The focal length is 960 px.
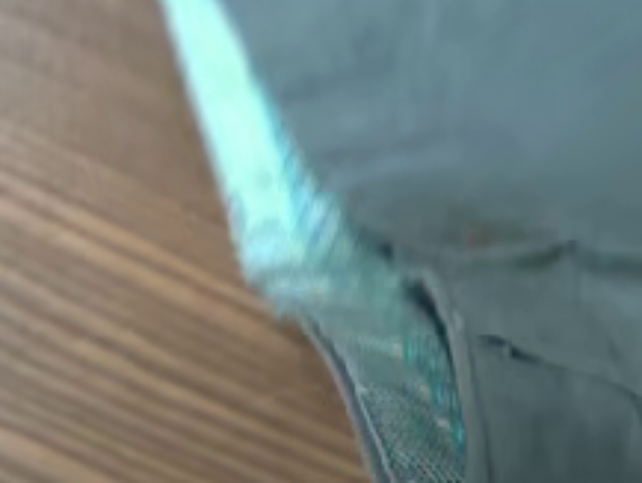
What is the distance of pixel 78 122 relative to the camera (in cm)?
33.2

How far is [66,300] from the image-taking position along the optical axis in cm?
33.1

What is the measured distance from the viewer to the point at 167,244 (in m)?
0.338

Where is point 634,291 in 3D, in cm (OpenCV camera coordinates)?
(12.2, 1.9, 36.1)

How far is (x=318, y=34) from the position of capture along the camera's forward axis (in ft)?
1.132

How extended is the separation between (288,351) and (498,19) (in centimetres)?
14.6

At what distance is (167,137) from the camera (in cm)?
33.9

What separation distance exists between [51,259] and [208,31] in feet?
0.300

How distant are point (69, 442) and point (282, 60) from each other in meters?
0.147

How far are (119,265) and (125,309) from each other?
15 millimetres

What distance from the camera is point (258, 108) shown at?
339 millimetres

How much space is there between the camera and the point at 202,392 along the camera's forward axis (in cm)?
34.1

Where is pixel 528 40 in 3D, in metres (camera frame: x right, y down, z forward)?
(0.079, -0.076, 0.368)

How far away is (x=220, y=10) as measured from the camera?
1.112 ft

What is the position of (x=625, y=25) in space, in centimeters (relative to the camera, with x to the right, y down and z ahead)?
(12.1, -8.6, 38.0)

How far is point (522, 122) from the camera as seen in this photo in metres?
0.366

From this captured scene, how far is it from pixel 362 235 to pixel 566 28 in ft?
0.395
